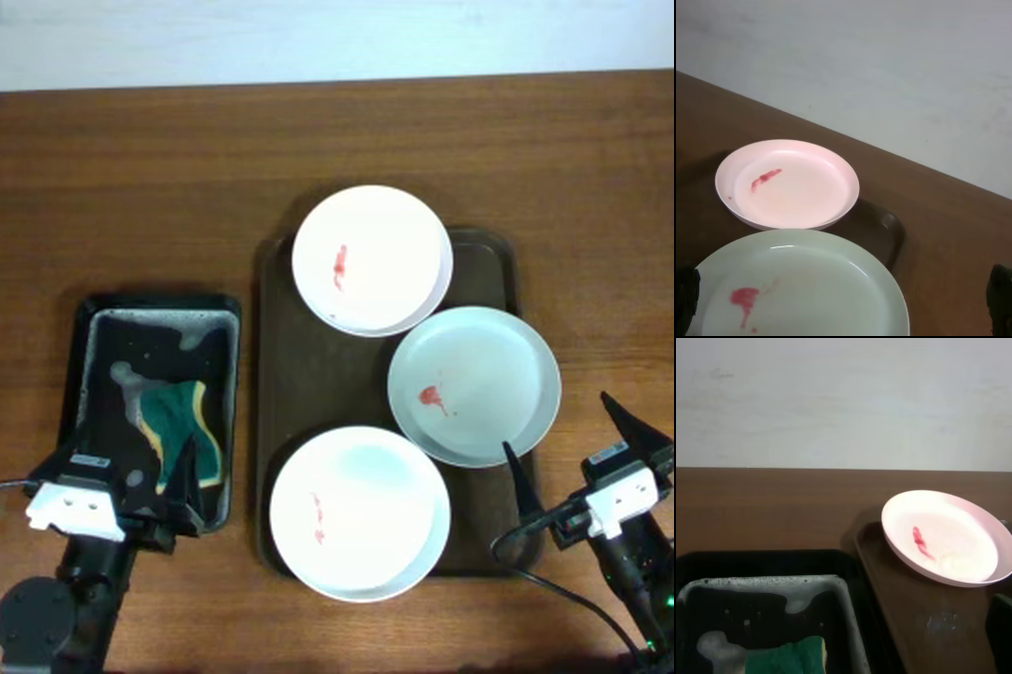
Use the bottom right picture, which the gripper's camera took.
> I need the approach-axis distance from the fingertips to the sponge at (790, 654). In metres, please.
0.093m forward.
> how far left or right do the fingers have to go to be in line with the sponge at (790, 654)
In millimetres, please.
My estimate is 39mm left.
